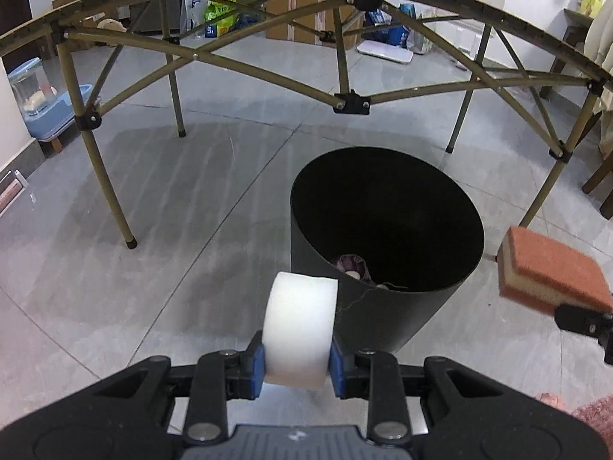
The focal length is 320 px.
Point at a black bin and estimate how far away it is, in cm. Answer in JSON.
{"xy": [380, 205], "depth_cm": 45.8}
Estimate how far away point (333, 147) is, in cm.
86.3
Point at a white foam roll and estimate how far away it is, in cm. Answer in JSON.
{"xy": [302, 304], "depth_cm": 13.5}
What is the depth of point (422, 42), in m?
1.53
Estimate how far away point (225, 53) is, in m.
1.40
